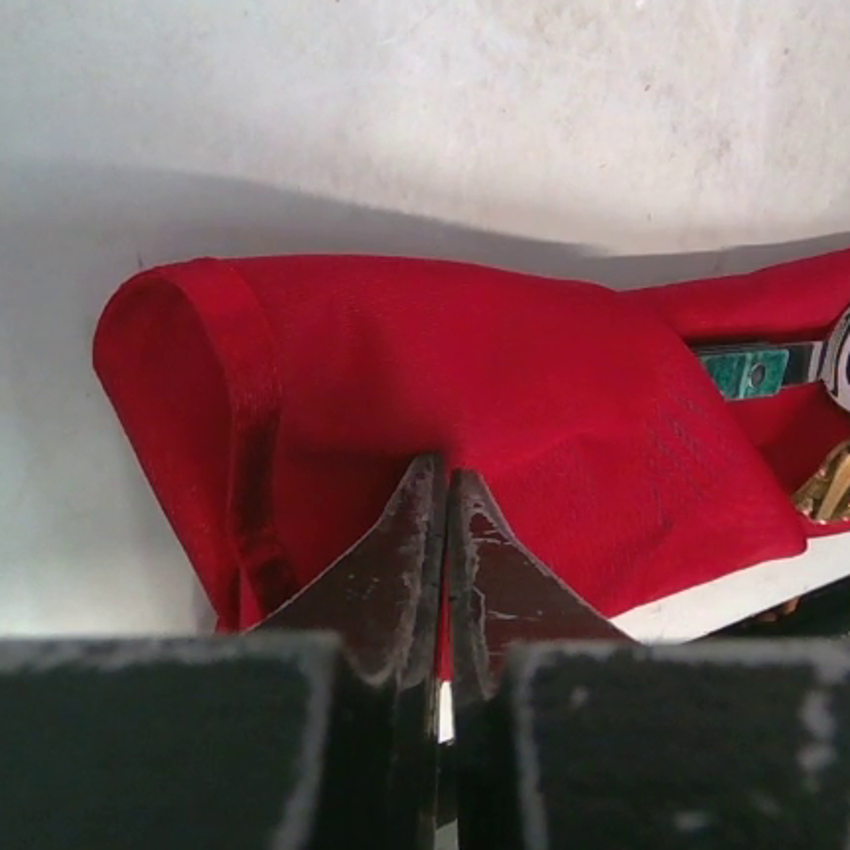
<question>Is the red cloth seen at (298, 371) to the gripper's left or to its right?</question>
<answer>left</answer>
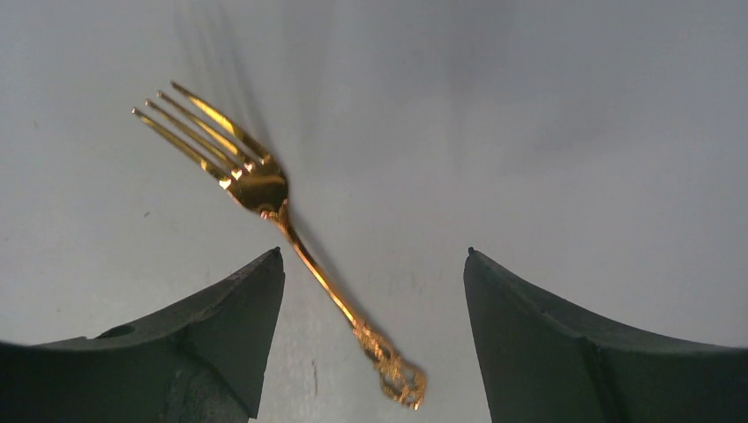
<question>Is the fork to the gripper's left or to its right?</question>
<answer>left</answer>
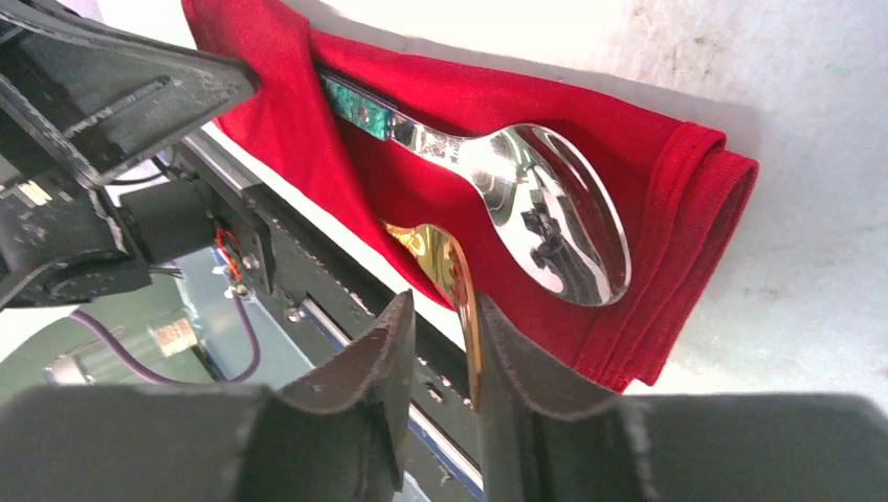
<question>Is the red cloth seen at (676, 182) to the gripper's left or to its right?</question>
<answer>right</answer>
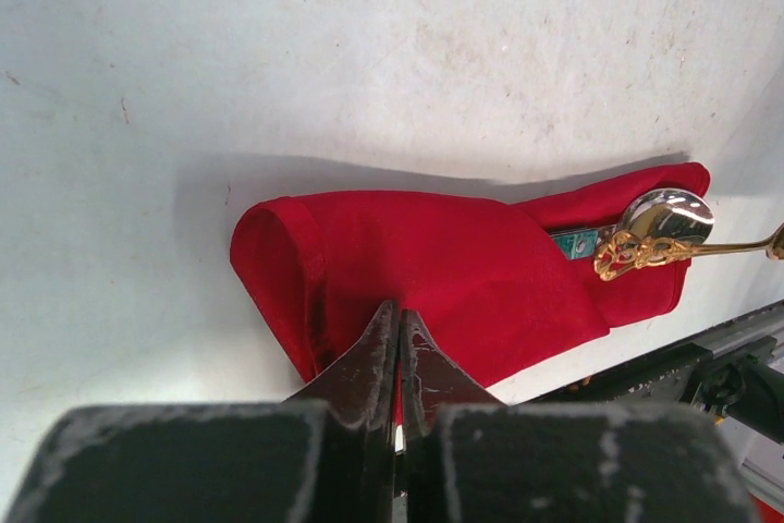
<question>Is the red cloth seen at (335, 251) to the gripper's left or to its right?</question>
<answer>left</answer>
